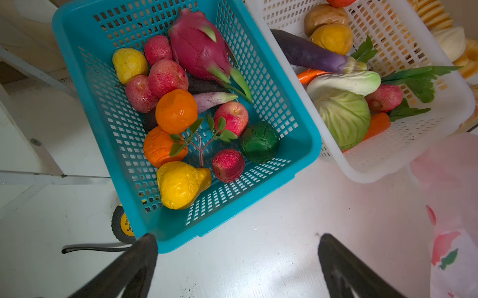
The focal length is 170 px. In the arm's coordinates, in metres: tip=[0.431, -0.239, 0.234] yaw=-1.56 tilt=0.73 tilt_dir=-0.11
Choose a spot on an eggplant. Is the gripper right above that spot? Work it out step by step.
Eggplant: at (310, 55)
Going straight down, the gripper lands at: (226, 218)
Error right in the image ≈ 0.155 m
Error up in the image ≈ 0.261 m
Image right, in the arm's axes = (cos(yaw), sin(yaw)) = (cos(-1.56), sin(-1.56)) = (0.011, -1.000)
Image up, in the arm's axes = (-sin(yaw), cos(yaw)) = (1.000, 0.011)
Move = error right * image right + error up * image up = 0.155 * (0.011, -1.000) + 0.261 * (1.000, 0.011) = (0.263, -0.152) m
Target = tip + move = (0.431, -0.239) + (0.263, -0.152) = (0.694, -0.391) m
Distance to move = sqrt(0.263^2 + (-0.152)^2) = 0.304 m
Lined up (within 0.02 m)? 0.304 >= 0.02, so no
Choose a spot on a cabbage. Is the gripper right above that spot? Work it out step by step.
Cabbage: at (344, 116)
Going straight down, the gripper lands at: (226, 218)
Error right in the image ≈ 0.177 m
Error up in the image ≈ 0.134 m
Image right, in the arm's axes = (cos(yaw), sin(yaw)) = (cos(-1.56), sin(-1.56)) = (0.011, -1.000)
Image up, in the arm's axes = (-sin(yaw), cos(yaw)) = (1.000, 0.011)
Move = error right * image right + error up * image up = 0.177 * (0.011, -1.000) + 0.134 * (1.000, 0.011) = (0.136, -0.176) m
Target = tip + move = (0.431, -0.239) + (0.136, -0.176) = (0.567, -0.415) m
Distance to move = sqrt(0.136^2 + (-0.176)^2) = 0.222 m
Lined up (within 0.02 m)? 0.222 >= 0.02, so no
